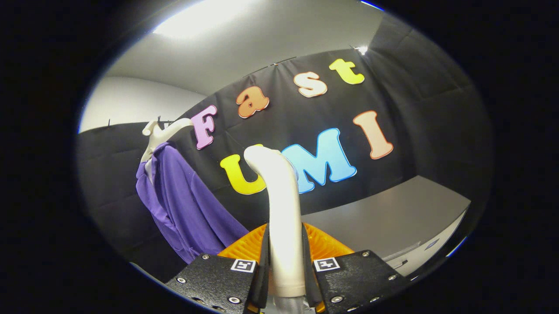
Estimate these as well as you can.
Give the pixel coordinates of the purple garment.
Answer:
column 183, row 204
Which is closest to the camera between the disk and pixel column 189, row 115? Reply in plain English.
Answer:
No disk in view, so I can't say.
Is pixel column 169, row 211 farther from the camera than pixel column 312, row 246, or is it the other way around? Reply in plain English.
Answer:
Pixel column 169, row 211 is the farther one.
